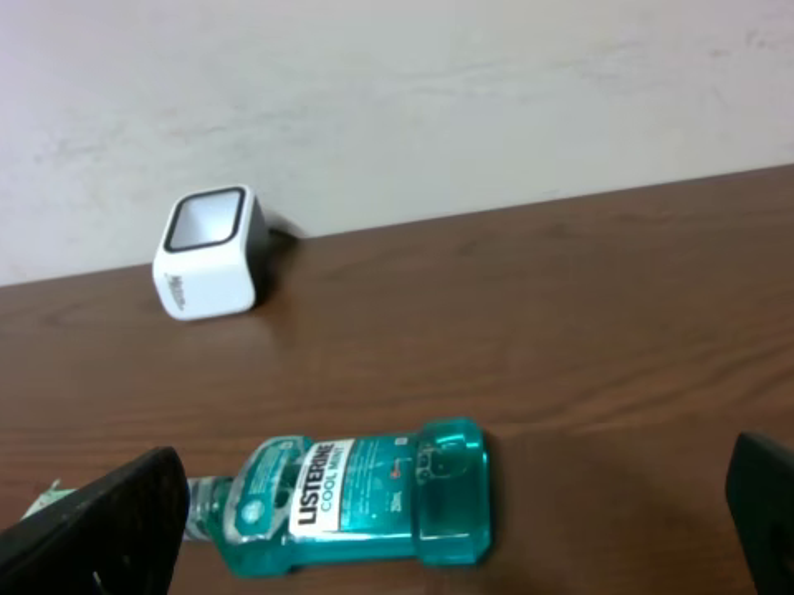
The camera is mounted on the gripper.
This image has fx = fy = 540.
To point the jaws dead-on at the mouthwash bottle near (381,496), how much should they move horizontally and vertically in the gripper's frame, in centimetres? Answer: The alignment correction needed for the mouthwash bottle near (381,496) in the tool frame is 3.1 cm left and 11.9 cm down.
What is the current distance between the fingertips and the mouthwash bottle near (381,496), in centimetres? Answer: About 16.9 cm straight-line.
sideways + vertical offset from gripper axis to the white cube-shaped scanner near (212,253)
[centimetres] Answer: The alignment correction needed for the white cube-shaped scanner near (212,253) in gripper coordinates is 20.7 cm left and 9.1 cm down.
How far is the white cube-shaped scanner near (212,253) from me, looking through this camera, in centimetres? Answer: The white cube-shaped scanner near (212,253) sits about 47.1 cm away.
